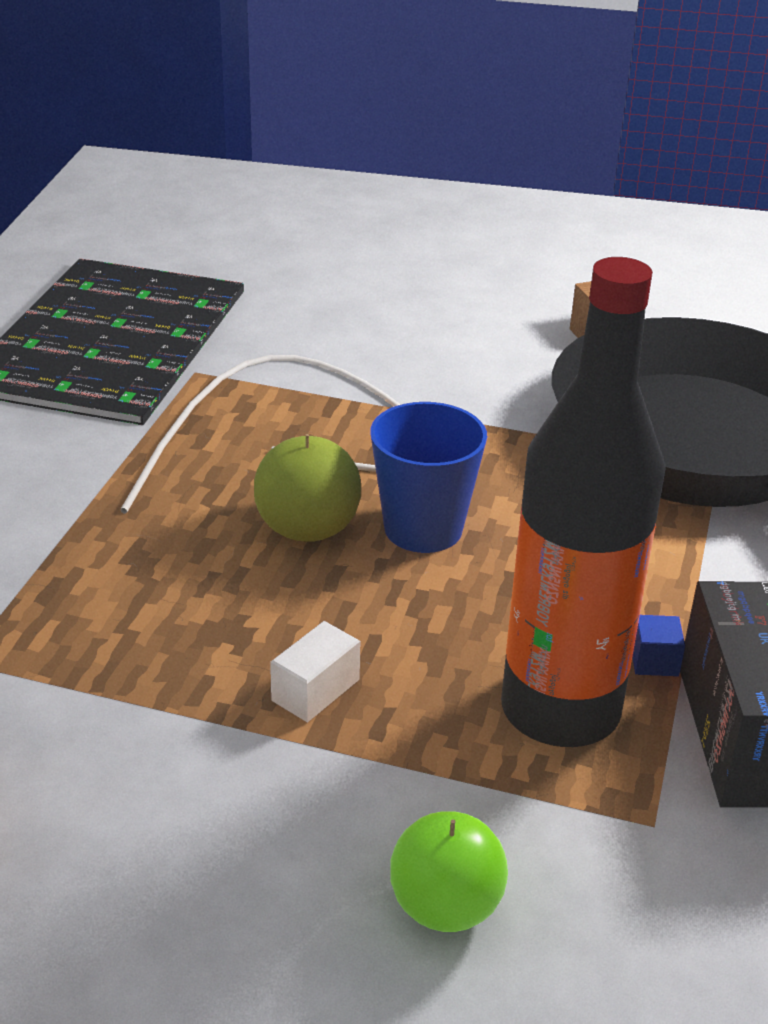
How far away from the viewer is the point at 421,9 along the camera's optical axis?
4.992 metres

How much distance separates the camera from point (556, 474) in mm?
747

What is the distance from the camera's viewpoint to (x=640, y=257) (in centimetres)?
140.0

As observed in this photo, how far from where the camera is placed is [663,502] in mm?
1060

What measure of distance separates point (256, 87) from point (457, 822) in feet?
12.764

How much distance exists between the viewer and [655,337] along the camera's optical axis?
1.202m

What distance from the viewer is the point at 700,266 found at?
1387 mm

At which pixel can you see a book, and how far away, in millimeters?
(110, 339), 1219 millimeters

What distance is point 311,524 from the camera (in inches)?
38.27

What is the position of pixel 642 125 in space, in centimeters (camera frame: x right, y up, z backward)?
(39.2, 58.7, -212.3)

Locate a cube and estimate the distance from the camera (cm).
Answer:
[658, 646], 88.9 cm

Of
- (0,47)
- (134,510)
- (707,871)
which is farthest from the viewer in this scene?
(0,47)

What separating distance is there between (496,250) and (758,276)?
0.848 ft

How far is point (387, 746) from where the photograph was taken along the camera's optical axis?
2.780 ft

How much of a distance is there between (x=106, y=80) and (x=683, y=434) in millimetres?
1206

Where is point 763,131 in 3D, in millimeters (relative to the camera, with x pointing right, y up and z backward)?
(569, 570, -2097)

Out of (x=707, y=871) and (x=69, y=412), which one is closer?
(x=707, y=871)

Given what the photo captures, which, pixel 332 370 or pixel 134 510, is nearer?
pixel 134 510

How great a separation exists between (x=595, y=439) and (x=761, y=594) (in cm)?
19.3
